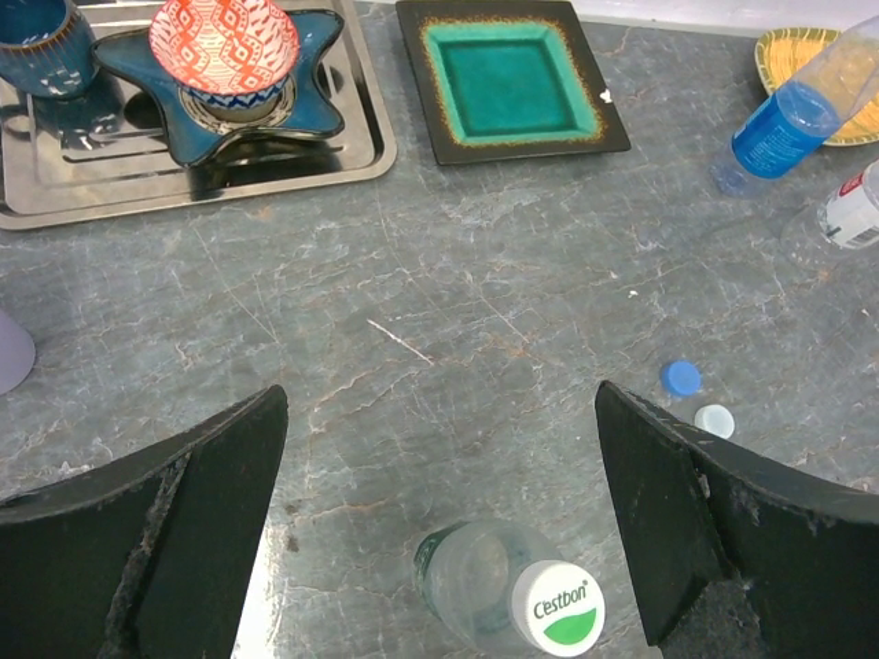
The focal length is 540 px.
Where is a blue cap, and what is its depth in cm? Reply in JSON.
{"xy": [681, 378], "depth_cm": 48.4}
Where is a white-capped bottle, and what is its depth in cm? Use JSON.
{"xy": [838, 229], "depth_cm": 50.5}
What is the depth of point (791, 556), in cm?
6.6
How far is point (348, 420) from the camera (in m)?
0.428
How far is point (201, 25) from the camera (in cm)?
47.1
